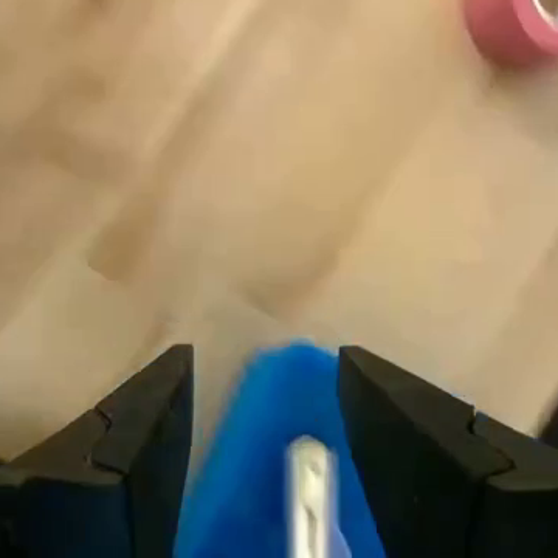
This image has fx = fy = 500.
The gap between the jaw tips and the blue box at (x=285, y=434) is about 11.7 cm.
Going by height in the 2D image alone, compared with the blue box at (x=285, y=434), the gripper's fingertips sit higher.
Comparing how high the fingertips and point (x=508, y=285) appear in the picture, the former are lower.
